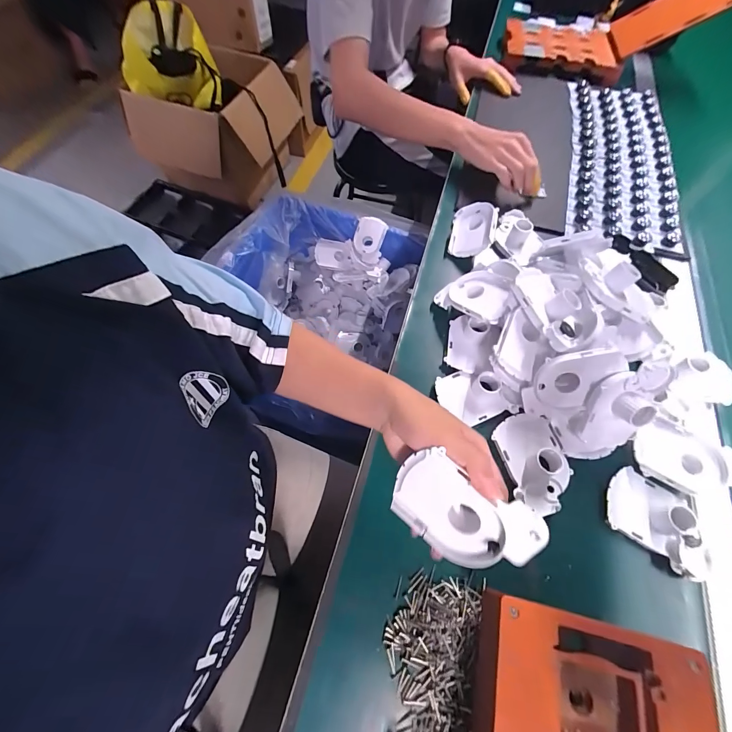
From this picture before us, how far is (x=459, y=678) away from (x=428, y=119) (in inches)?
28.47

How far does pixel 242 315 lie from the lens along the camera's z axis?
1.065 ft

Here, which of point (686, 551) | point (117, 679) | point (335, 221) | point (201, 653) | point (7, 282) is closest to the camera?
point (7, 282)

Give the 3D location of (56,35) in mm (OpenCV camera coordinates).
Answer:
(-1327, -1418, 1458)

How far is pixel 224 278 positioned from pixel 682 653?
1.566 feet

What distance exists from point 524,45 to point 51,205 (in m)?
0.92

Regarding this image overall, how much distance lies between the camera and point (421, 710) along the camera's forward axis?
27.9 centimetres

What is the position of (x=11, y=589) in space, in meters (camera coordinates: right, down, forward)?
(-0.164, 0.103, 0.157)

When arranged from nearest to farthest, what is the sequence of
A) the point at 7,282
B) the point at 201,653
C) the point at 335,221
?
1. the point at 7,282
2. the point at 201,653
3. the point at 335,221

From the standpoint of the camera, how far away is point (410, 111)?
21.71 inches

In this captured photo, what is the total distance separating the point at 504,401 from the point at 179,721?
15.47 inches

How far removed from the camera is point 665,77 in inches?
32.16

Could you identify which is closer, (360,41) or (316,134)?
(360,41)

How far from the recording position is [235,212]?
4.602 ft

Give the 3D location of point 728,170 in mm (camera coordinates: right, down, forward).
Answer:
(1097, -592, 1028)

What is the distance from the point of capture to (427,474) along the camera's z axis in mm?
258

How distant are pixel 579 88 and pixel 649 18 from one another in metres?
0.22

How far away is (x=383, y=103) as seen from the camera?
0.57 metres

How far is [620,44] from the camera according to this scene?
735 millimetres

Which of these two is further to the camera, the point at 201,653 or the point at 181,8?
the point at 181,8

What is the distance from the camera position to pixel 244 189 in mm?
1328

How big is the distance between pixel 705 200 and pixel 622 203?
0.97 m

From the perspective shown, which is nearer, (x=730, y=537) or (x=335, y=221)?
(x=730, y=537)
